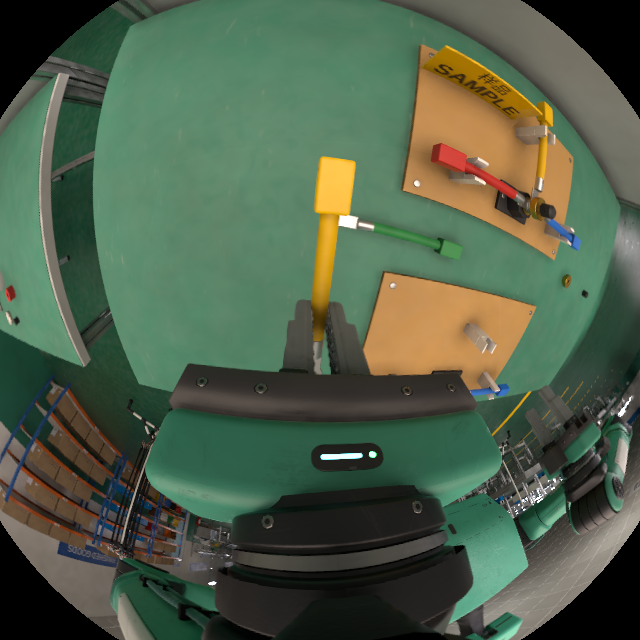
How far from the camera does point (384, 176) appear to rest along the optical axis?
210mm

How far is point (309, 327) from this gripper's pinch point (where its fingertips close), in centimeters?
3.8

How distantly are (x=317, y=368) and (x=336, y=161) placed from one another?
0.511ft

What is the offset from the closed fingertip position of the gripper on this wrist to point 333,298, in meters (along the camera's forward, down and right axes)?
(0.120, -0.022, 0.018)

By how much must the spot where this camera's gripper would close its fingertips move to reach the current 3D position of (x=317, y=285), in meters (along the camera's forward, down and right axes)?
(-0.020, -0.017, 0.000)

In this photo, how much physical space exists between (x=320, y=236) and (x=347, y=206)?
0.025 metres

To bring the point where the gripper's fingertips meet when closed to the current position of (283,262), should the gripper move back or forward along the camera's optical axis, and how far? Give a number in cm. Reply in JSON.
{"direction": "forward", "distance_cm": 9.3}

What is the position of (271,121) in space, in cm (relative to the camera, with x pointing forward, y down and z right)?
(17.2, -20.9, -5.1)

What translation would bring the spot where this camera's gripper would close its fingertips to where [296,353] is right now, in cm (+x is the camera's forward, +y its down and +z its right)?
(-5.9, 2.1, -1.0)

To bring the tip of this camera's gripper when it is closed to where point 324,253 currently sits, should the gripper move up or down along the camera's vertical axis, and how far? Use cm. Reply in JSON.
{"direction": "up", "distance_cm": 3.5}

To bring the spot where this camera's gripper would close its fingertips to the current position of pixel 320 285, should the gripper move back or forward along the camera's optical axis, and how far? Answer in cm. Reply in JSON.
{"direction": "back", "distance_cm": 2.1}

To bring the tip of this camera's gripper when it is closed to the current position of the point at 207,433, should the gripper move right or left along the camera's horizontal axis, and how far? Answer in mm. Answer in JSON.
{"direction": "left", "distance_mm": 29}

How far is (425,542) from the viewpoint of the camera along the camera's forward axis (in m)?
0.027

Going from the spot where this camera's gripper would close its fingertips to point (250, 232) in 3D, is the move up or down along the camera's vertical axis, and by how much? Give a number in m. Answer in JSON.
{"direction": "up", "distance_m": 0.094}

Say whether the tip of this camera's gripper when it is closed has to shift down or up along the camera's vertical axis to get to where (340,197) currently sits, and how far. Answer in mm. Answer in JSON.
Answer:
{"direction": "up", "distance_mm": 61}

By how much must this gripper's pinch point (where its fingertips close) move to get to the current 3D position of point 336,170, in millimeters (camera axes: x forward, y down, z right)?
(-61, -75, 10)

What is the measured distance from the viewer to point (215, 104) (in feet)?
0.495

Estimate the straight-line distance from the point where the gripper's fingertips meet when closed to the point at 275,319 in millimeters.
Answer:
143

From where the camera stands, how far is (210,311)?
284 mm
